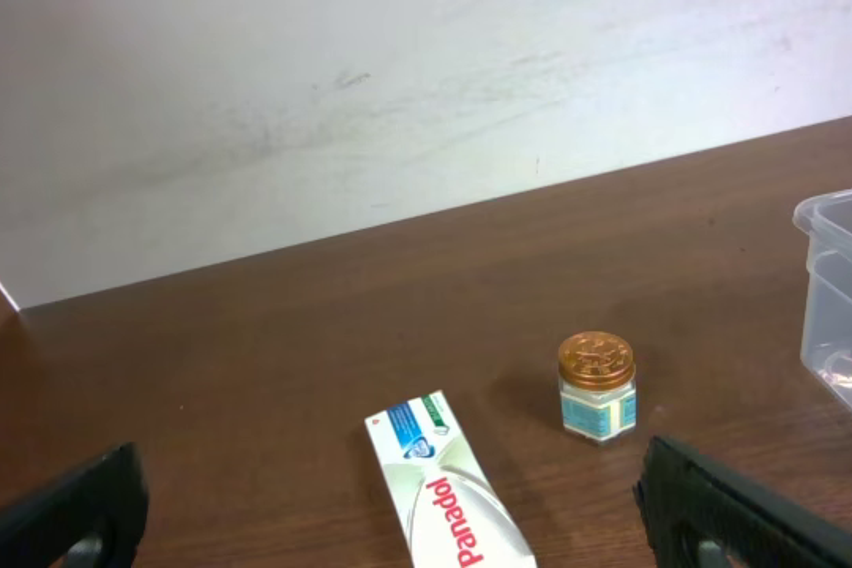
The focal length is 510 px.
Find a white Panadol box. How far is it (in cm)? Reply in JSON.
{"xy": [461, 530], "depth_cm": 23.4}
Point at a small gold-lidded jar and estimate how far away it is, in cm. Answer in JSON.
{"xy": [594, 354], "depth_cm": 27.7}
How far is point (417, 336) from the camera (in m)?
0.423
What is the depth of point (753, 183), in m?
0.502
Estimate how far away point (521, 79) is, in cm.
55.8
